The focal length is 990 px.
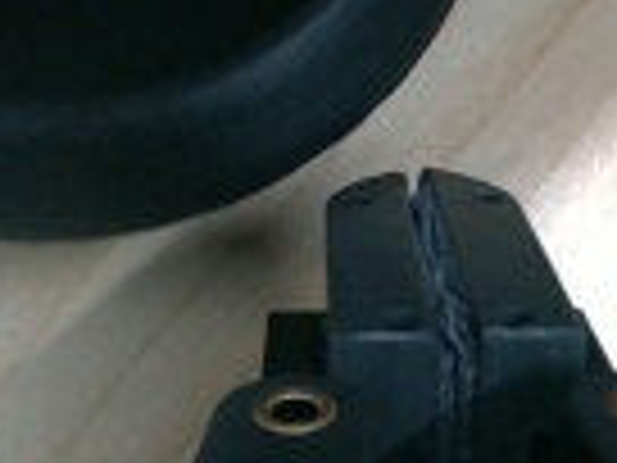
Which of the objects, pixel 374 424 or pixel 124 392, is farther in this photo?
pixel 124 392

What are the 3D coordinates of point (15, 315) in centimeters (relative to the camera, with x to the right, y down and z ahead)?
(-3.4, 1.0, 11.6)

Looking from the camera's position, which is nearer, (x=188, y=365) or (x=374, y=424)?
(x=374, y=424)

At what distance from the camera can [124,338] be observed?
11.7 centimetres

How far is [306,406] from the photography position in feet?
0.25

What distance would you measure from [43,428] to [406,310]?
5.4 centimetres

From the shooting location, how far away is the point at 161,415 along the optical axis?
4.58 inches

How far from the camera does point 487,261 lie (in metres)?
0.09

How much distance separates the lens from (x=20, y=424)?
0.11m

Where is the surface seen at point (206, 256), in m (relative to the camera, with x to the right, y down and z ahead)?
(-0.012, 0.003, 0.120)

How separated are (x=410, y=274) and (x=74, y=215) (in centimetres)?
3.0

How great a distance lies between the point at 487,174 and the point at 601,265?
19 millimetres

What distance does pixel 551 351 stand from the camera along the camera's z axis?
77 mm

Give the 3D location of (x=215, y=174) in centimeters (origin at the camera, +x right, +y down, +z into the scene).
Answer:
(-0.8, -0.5, 9.0)

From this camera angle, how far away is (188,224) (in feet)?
0.40

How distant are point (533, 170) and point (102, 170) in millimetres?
63

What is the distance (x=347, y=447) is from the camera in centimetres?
7.0

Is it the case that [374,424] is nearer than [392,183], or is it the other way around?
[374,424]

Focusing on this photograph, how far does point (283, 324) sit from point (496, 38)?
0.06 meters

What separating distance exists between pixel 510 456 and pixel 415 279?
0.02 meters

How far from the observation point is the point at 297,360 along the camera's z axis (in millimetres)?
90
